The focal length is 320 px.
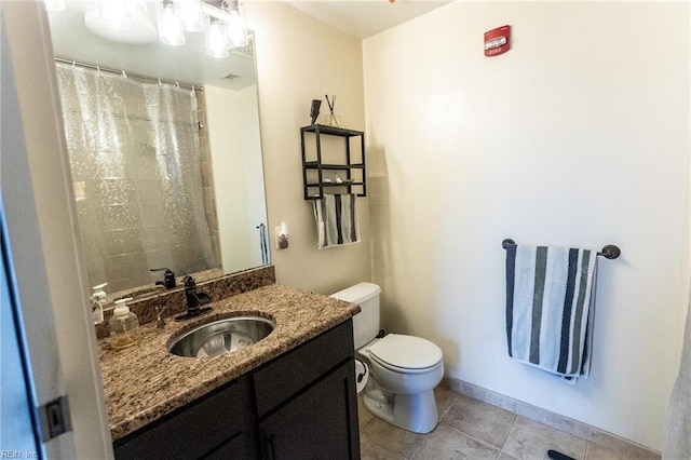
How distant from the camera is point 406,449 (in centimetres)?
163

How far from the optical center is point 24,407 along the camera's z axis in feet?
1.29

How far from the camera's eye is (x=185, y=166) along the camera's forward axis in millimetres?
1381

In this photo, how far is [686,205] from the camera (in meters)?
1.28

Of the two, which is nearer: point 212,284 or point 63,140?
point 63,140

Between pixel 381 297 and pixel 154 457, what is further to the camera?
pixel 381 297

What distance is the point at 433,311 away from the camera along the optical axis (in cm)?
206

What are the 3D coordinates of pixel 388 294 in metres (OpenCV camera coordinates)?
(0.30, 0.45, 2.29)

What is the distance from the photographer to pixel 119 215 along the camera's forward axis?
120cm

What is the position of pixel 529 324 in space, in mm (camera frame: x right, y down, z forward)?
(933, 479, 1643)

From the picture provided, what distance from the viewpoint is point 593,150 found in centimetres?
145

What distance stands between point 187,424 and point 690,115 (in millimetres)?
1990

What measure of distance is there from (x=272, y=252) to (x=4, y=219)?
1.32 meters

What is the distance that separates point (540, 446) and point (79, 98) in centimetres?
245

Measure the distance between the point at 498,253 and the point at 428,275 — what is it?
45cm

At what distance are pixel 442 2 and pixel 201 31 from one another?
1.26 metres

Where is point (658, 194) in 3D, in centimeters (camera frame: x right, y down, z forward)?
(129, -14, 133)

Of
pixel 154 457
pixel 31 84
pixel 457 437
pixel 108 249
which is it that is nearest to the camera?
pixel 31 84

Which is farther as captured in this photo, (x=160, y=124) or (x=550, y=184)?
(x=550, y=184)

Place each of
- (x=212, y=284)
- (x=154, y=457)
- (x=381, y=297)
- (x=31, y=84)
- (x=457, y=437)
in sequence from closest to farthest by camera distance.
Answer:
(x=31, y=84) < (x=154, y=457) < (x=212, y=284) < (x=457, y=437) < (x=381, y=297)

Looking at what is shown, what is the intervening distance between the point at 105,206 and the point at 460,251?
1711mm

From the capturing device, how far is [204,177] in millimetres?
1447

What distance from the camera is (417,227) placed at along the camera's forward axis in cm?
205
